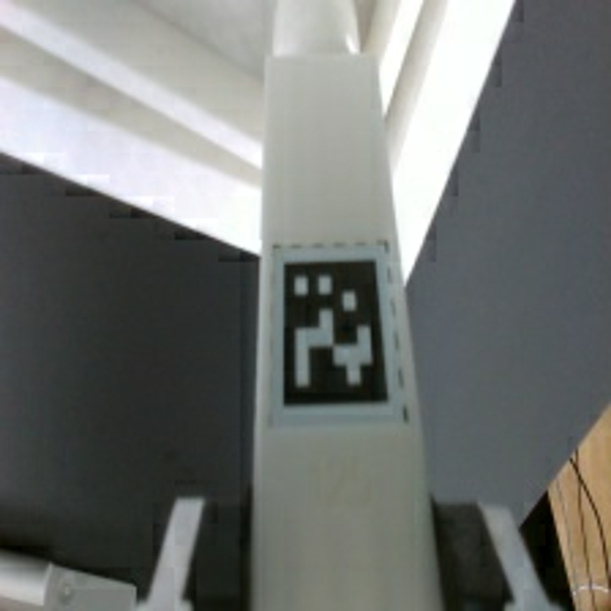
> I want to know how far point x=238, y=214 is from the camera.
approximately 17.0 centimetres
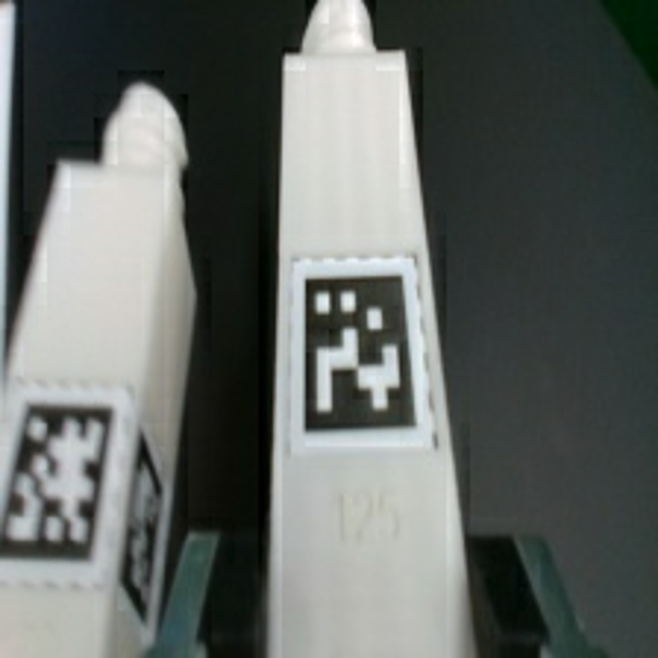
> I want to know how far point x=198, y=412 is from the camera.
approximately 12.3 centimetres
